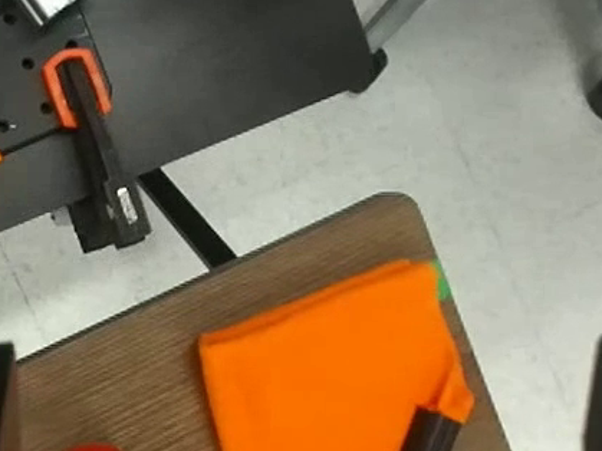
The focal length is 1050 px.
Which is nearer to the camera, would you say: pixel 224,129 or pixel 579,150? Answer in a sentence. Of pixel 224,129 and pixel 579,150, the lower depth value goes to pixel 224,129.
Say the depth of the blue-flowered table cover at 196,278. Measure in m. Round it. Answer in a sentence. I can't find the blue-flowered table cover in this picture.
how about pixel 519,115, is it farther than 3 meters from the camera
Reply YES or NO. NO
